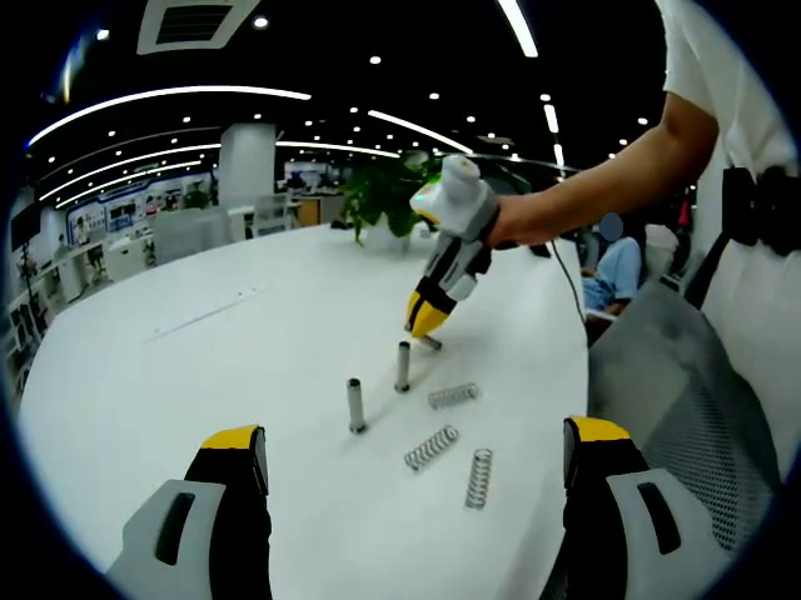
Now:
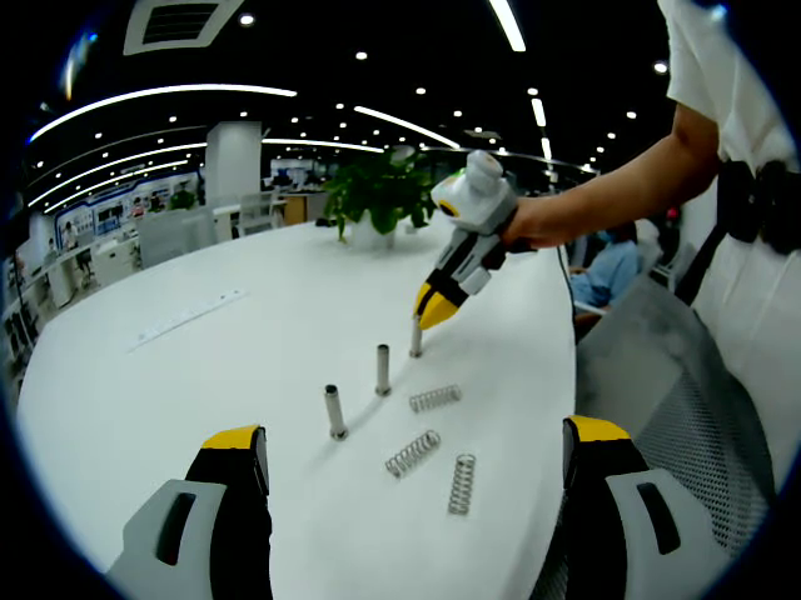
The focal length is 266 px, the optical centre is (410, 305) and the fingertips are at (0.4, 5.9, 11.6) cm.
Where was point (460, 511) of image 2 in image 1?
[477, 505]
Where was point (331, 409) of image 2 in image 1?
[352, 403]
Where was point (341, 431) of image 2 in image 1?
[360, 426]
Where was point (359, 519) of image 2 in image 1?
[377, 511]
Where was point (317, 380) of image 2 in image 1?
[336, 376]
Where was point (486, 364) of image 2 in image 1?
[504, 363]
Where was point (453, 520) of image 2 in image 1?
[470, 513]
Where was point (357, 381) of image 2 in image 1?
[375, 378]
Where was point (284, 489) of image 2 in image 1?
[300, 481]
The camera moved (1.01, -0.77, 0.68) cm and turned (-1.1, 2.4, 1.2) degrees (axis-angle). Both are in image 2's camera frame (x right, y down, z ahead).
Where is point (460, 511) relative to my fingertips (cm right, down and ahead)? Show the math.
In image 1: (477, 505)
Lens distortion: too large to triangulate
Estimated depth ≈ 15.5 cm
Right of the camera ≈ 3.9 cm
Down from the camera ≈ 15.8 cm
From the fingertips = (right, down, depth) − fingertips = (3.9, 15.8, 15.5) − (0.4, 5.9, 11.6) = (3.5, 9.9, 3.9) cm
Is that point where the fingertips would close? no
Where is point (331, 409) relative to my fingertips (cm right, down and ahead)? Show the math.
In image 1: (352, 403)
Lens distortion: too large to triangulate
Estimated depth ≈ 19.6 cm
Right of the camera ≈ -6.4 cm
Down from the camera ≈ 8.4 cm
From the fingertips = (right, down, depth) − fingertips = (-6.4, 8.4, 19.6) − (0.4, 5.9, 11.6) = (-6.8, 2.5, 8.0) cm
Is that point where the fingertips would close? no
